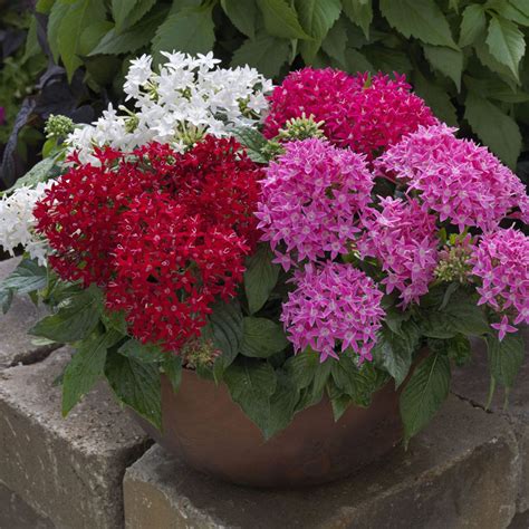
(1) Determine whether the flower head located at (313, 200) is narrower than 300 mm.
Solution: yes
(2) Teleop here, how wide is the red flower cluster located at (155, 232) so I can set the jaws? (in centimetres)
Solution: 18.4 cm
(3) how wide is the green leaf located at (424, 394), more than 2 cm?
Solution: yes
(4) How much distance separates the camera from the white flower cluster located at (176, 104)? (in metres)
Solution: 1.537 m
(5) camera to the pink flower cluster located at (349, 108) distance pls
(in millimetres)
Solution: 1533 mm
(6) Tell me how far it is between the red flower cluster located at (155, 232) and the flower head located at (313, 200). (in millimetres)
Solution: 144 mm
